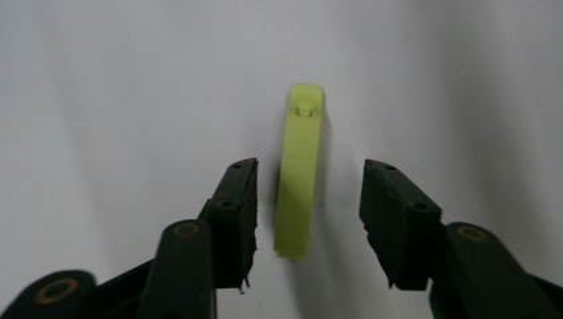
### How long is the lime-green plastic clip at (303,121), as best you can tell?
Roughly 0.067 meters.

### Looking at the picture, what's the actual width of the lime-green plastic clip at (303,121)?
About 0.013 meters across.

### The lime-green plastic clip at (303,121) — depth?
0.108 meters.

